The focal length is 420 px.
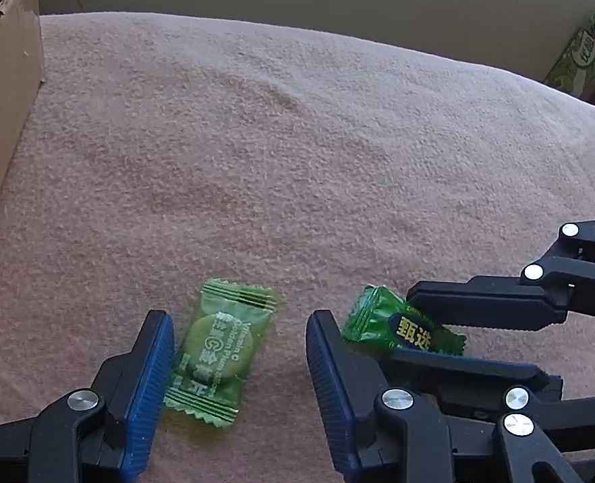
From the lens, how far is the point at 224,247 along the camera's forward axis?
14.3 centimetres

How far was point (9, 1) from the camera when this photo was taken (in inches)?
3.70

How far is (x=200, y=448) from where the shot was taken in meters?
0.104

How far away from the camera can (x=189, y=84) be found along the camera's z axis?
183mm

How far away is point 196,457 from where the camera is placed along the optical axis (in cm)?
10.2

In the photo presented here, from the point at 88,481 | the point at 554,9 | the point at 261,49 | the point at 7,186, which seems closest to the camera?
the point at 88,481

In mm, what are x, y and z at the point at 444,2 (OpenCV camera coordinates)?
(287, -431, 646)

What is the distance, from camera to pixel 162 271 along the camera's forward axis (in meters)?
0.131

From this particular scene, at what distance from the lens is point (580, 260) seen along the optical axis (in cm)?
12.4

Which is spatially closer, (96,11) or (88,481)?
(88,481)

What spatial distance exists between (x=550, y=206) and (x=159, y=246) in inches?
8.77

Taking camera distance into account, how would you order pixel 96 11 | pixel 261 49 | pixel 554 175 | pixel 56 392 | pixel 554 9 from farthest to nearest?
1. pixel 554 9
2. pixel 96 11
3. pixel 554 175
4. pixel 261 49
5. pixel 56 392

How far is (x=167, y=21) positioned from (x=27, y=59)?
0.332 feet

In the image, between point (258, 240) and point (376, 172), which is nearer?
point (258, 240)

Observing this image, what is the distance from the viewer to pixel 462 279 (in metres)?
0.169

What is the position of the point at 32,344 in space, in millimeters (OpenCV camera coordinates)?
(-78, 32, 104)

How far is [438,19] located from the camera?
674mm

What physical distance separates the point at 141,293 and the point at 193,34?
0.156 metres

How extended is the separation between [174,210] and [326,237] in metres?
0.058

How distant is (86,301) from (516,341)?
0.554 feet

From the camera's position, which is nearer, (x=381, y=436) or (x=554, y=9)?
(x=381, y=436)

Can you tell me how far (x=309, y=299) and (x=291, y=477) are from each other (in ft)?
0.196

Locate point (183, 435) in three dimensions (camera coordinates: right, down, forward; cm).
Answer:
(-3.0, 5.5, 10.5)
